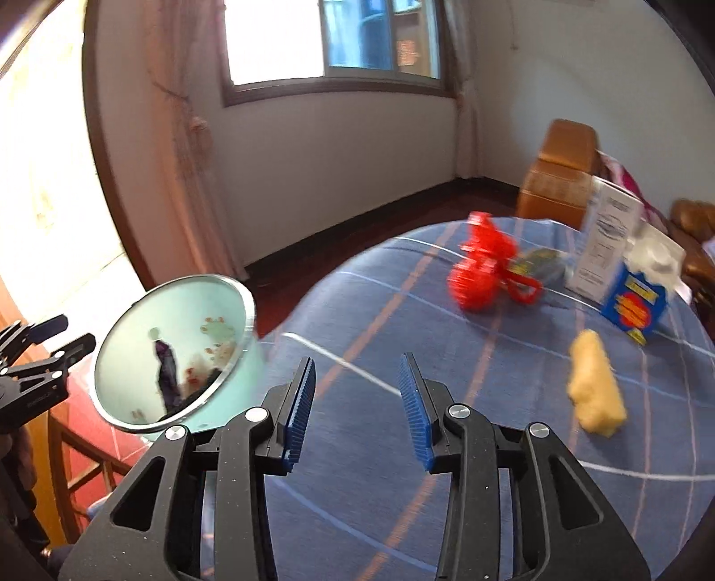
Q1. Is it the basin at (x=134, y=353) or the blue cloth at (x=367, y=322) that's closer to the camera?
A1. The blue cloth

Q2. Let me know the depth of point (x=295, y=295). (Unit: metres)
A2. 1.210 m

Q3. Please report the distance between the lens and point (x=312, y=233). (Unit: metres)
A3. 1.422 m

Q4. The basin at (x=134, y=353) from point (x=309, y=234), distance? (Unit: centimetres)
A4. 120.4 cm

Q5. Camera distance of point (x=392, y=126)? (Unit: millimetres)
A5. 1442 mm

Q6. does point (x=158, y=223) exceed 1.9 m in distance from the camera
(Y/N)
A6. N

